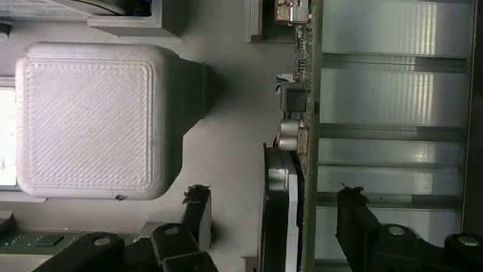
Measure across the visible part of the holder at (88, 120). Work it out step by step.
True span ≈ 2.8 cm
Edge pixels: (110, 199), (114, 43)
Span in pixels = sqrt((114 - 110)^2 + (199 - 43)^2) = 156 px
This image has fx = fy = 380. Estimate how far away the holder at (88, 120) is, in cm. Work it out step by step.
Depth = focal length * true span / span in pixels = 380 * 2.8 / 156 = 6.8 cm
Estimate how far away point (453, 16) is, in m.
0.207
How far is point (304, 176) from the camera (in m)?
0.132
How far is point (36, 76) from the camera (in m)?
0.065
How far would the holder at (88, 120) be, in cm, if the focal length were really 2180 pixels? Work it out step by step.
Depth = focal length * true span / span in pixels = 2180 * 2.8 / 156 = 39.1 cm
